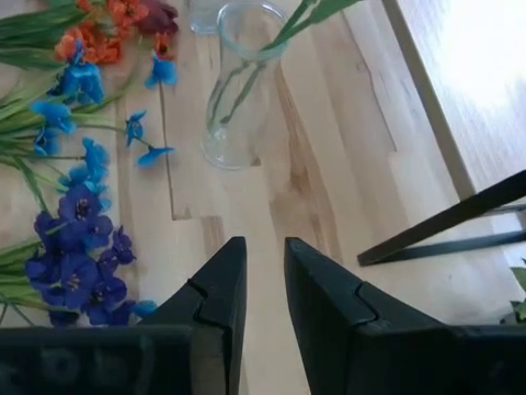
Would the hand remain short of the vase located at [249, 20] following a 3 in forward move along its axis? Yes
